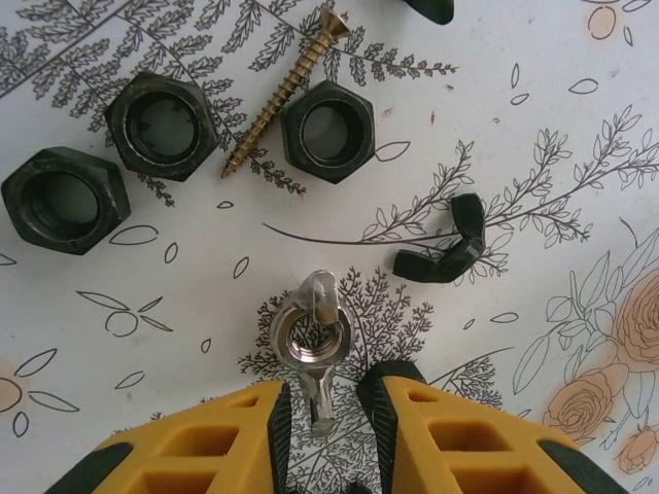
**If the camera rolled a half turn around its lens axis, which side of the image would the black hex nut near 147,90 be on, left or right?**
Right.

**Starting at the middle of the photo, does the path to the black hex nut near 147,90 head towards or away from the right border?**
Away from.

